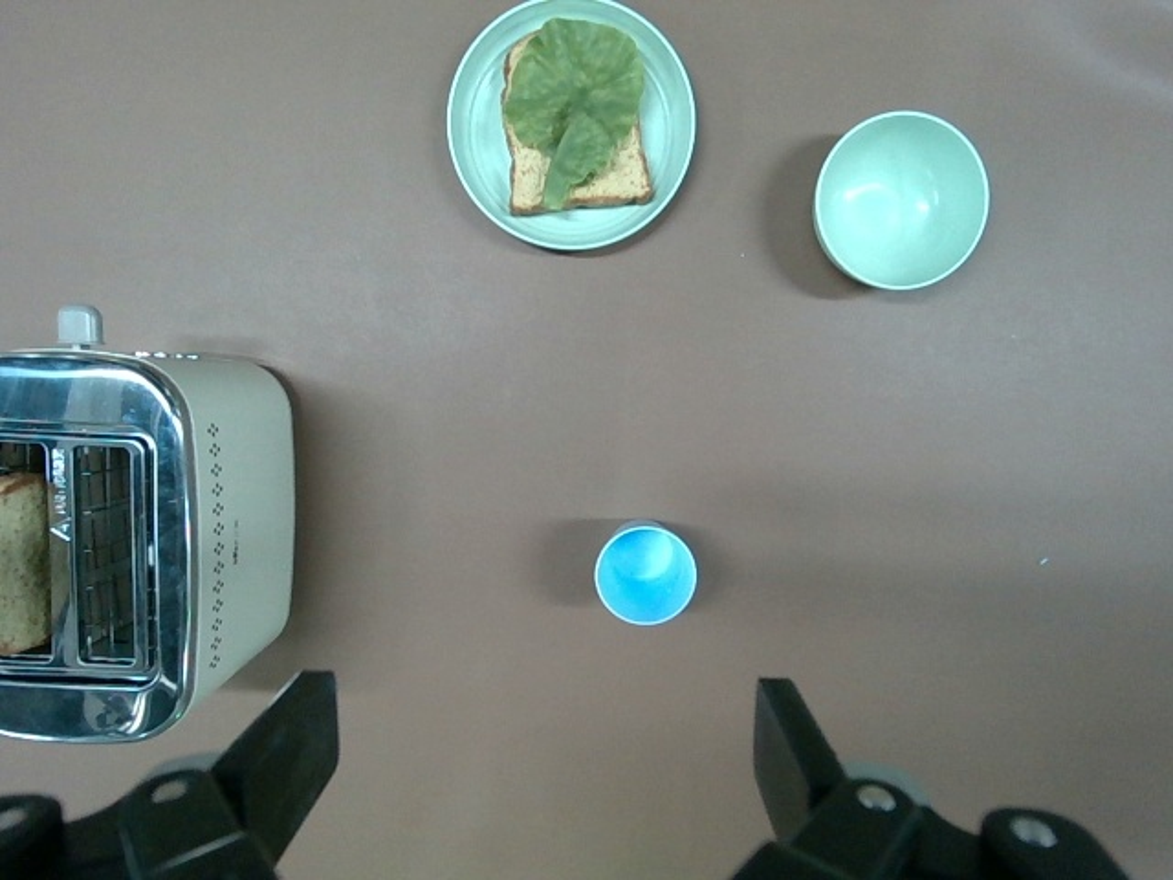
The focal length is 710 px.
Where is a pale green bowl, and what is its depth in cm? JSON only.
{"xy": [902, 191], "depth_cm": 58.1}
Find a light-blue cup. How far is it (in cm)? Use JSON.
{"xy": [646, 569], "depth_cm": 61.1}
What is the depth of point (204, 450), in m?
0.46
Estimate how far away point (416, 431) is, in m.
0.61
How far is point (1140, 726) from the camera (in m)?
0.65
